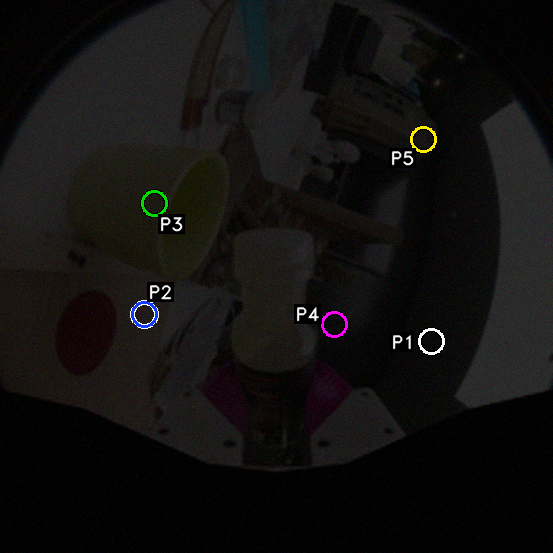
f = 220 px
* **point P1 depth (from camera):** 6.3 ft.
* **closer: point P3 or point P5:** Point P3.
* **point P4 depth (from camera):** 8.2 ft.
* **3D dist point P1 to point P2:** 8.8 ft.
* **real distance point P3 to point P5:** 11.0 ft.
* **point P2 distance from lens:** 0.8 ft.
